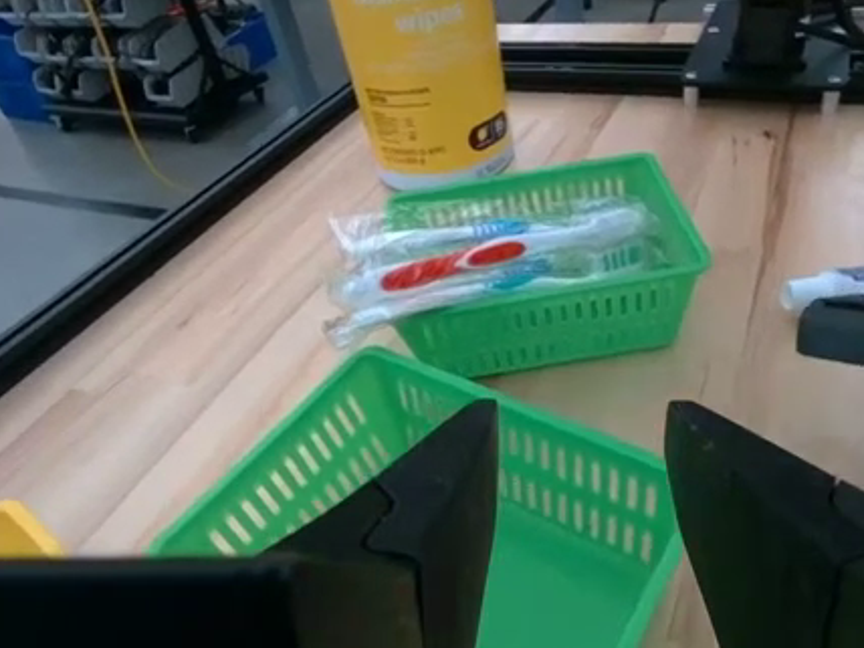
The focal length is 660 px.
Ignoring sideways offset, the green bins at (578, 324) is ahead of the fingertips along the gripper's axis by 19.1 centimeters.
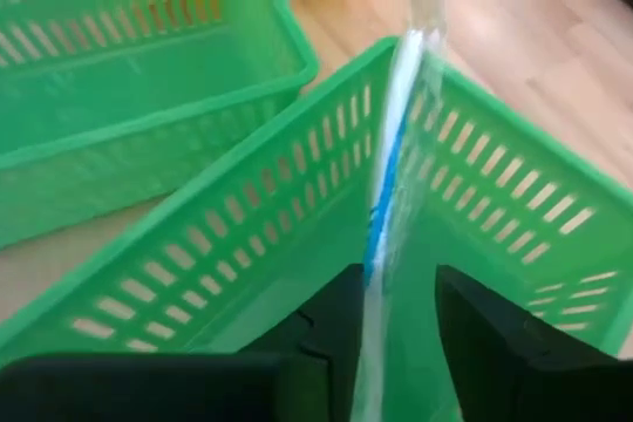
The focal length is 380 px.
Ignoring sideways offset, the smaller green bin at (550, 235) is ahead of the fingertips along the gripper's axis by 3.5 centimeters.
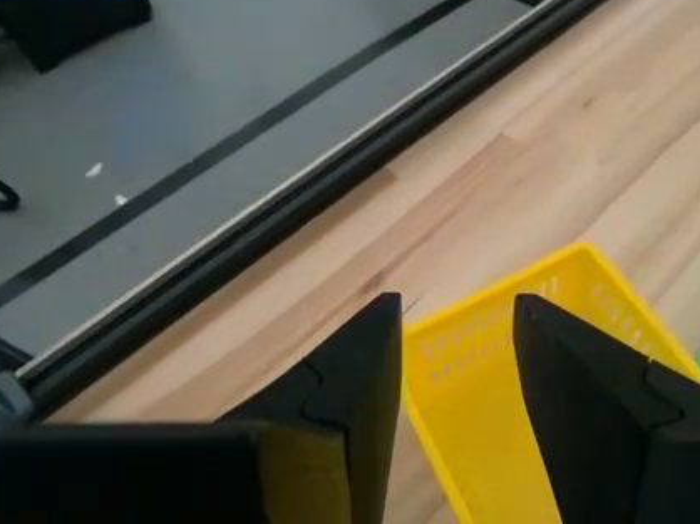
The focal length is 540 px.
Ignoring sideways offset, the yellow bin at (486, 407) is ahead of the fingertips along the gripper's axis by 12.9 centimeters.
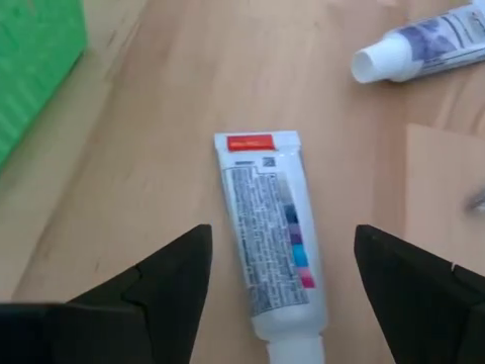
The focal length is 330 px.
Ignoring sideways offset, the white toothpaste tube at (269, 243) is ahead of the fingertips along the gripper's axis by 0.6 centimeters.
